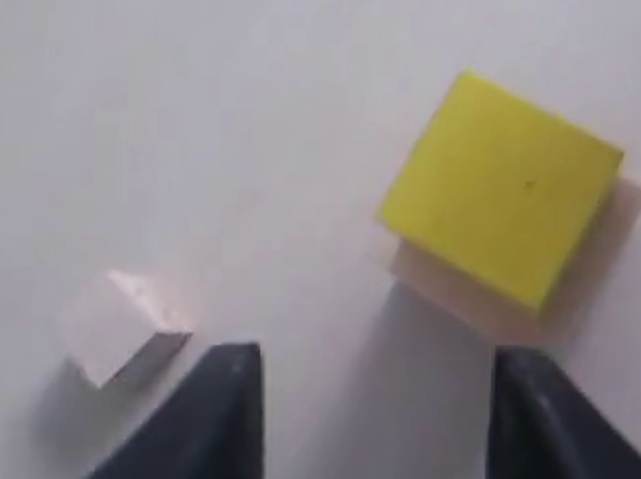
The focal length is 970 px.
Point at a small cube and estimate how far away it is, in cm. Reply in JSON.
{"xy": [117, 322], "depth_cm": 43.2}
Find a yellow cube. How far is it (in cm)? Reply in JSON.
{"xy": [503, 184], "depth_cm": 31.2}
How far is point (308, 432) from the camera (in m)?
0.446
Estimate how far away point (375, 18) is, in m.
0.480
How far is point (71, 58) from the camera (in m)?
0.508
